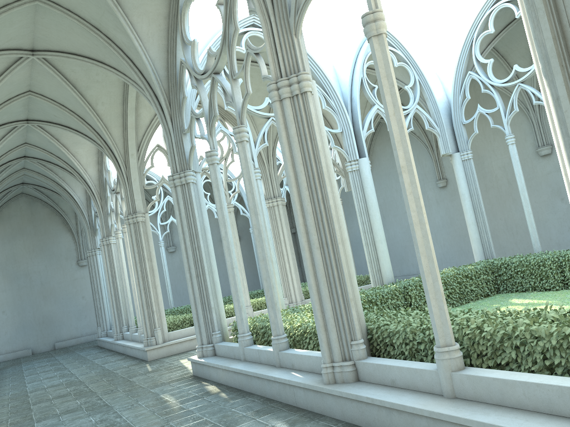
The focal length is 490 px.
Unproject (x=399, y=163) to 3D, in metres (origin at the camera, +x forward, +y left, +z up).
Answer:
(4.68, -1.09, 0.47)

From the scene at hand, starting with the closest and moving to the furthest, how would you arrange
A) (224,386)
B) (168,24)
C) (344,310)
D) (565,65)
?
(565,65) → (344,310) → (224,386) → (168,24)

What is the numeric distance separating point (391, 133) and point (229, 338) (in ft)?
21.6

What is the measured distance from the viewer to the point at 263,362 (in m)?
7.76

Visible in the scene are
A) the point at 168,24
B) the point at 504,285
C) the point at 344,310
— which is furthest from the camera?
the point at 504,285

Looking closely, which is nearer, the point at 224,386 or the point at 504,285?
the point at 224,386

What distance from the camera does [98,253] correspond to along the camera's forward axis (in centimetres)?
2091

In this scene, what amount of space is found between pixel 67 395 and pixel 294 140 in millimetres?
8097

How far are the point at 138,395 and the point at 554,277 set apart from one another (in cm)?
928

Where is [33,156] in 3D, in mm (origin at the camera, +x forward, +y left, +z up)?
(18718, 9551, 2163)

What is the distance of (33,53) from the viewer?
1145 centimetres

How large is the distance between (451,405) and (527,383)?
725mm

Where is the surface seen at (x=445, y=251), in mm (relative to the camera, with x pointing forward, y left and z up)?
(20807, -6769, -1584)

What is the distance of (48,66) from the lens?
11.9 meters

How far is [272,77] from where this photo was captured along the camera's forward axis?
621 centimetres

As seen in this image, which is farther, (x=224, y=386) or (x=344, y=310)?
(x=224, y=386)

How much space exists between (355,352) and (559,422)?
2.47m

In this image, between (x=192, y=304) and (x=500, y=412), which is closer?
(x=500, y=412)

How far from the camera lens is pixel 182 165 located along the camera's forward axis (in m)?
10.1

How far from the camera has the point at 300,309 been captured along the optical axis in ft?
32.2

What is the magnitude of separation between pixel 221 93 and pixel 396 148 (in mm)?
7067

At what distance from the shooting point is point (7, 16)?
9585 millimetres

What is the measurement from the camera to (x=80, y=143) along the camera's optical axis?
17039 millimetres
